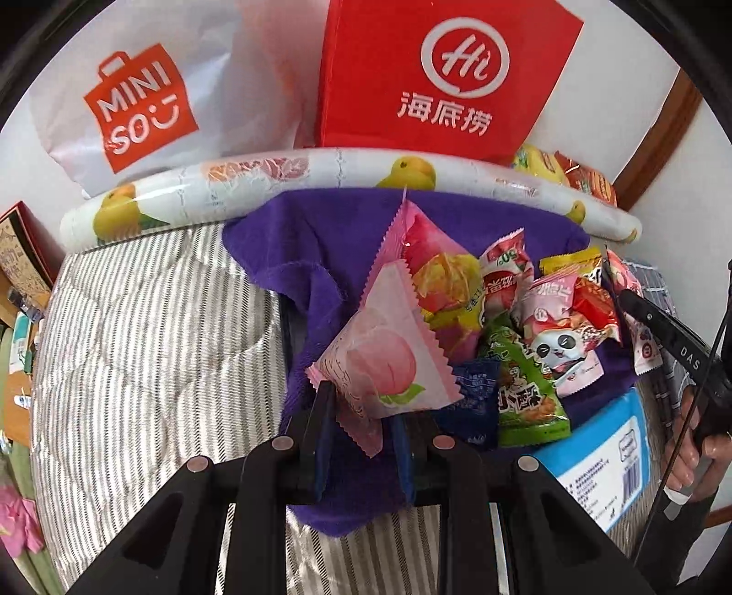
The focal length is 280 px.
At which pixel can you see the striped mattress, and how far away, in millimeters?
(151, 343), 157 millimeters

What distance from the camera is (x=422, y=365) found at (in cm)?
8.1

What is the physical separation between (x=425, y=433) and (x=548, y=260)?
245mm

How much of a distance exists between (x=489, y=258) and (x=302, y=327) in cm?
13.7

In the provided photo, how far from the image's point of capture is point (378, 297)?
0.315 ft

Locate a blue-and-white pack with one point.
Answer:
[608,449]

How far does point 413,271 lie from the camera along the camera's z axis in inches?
5.52

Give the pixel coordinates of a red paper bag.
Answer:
[438,77]

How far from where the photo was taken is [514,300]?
17.0 centimetres

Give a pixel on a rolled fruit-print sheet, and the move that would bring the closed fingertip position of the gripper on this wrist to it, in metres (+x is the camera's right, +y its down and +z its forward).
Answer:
(320, 169), offset (-0.030, -0.146, 0.055)

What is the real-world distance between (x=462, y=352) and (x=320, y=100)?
0.799 ft

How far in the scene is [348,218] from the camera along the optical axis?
20.8 centimetres

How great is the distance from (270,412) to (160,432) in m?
0.077

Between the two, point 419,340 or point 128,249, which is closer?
point 419,340

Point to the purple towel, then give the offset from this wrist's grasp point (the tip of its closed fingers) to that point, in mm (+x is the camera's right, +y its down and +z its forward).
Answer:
(284, 238), offset (-48, -86, 39)

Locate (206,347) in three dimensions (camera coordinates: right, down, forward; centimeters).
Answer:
(-10.1, 1.9, 16.4)

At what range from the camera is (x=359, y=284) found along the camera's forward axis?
197 mm

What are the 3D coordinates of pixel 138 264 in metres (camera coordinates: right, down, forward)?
(-0.189, -0.046, 0.181)

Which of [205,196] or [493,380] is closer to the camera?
[493,380]

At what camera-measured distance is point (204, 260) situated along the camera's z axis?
0.195m

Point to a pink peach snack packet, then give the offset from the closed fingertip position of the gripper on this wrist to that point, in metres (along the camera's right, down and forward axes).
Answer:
(384,361), offset (0.008, -0.022, -0.044)

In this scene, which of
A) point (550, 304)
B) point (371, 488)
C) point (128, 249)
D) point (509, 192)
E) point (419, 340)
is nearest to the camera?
point (419, 340)

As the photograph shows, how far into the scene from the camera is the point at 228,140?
0.170 metres
